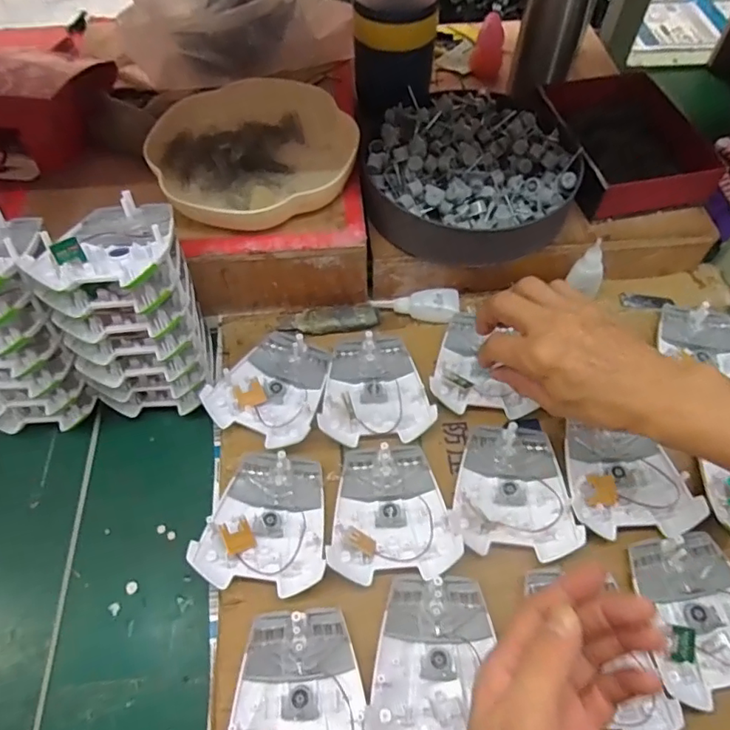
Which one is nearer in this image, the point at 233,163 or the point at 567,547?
the point at 567,547

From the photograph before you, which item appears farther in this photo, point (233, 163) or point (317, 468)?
point (233, 163)

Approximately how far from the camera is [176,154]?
0.54 m

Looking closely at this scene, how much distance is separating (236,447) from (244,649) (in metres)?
0.16

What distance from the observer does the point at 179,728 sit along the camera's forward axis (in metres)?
0.38

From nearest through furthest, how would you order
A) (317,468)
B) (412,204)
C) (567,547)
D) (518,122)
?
(567,547)
(317,468)
(412,204)
(518,122)

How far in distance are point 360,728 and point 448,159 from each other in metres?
0.48

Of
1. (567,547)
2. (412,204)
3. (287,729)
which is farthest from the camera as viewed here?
(412,204)

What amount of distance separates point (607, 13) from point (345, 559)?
32.29 inches

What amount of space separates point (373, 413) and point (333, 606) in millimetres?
164

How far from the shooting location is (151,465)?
1.573 ft

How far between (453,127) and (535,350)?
0.30m

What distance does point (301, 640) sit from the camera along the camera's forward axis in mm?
389

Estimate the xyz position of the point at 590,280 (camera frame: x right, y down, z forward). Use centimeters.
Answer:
(22.7, -8.5, 53.4)

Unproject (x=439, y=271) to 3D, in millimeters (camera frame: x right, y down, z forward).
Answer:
(76, -95, 538)

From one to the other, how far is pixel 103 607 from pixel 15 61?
1.781ft

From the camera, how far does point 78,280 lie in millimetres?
385

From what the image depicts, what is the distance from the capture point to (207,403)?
18.71 inches

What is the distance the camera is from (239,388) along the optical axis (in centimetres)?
49.3

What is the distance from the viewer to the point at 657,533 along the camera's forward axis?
0.42 m

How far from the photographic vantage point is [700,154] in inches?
21.57

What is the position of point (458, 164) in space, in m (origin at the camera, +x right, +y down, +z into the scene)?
(0.093, -0.199, 0.528)

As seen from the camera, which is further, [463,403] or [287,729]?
[463,403]
